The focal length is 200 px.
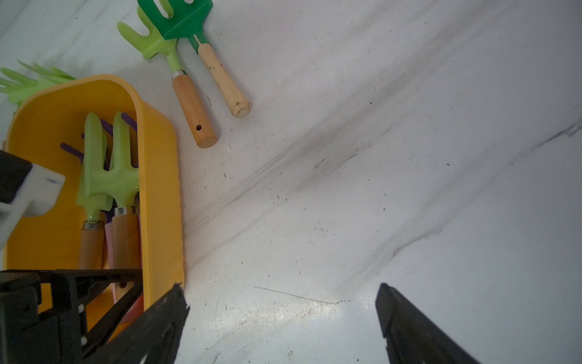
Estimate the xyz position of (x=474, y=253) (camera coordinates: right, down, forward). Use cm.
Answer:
(17.3, 6.0, 18.5)

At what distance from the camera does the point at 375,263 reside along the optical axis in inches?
7.81

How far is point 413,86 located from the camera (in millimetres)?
205

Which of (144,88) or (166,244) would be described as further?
(144,88)

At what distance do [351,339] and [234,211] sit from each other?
16.7 centimetres

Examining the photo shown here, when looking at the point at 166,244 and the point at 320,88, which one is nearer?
the point at 166,244

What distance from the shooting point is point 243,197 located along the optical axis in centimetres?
22.6

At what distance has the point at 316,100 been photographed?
220 mm

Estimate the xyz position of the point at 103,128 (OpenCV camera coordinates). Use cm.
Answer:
(-20.9, -5.8, 23.5)

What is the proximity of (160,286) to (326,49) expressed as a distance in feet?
0.897

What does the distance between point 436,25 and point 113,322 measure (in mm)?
387

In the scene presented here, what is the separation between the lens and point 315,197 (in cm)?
21.3

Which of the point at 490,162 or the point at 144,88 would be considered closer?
the point at 490,162

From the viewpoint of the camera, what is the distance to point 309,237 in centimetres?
21.0

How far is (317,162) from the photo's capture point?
0.705 feet

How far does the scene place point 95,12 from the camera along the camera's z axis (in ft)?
0.941

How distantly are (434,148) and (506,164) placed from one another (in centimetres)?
6.1
